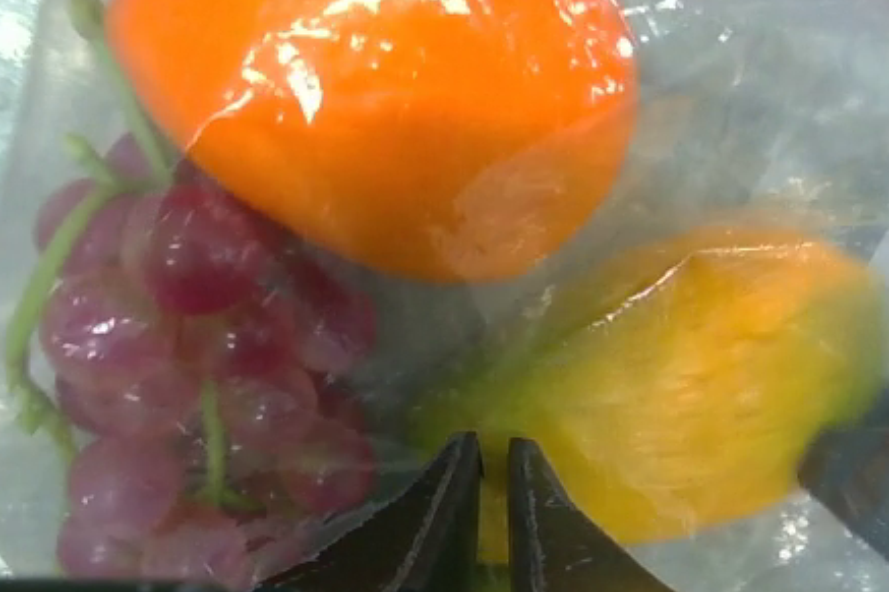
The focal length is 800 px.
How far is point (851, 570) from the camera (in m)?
0.265
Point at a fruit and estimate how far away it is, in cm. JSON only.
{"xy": [393, 60], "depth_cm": 12.4}
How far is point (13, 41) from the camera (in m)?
0.144
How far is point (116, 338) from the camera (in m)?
0.131
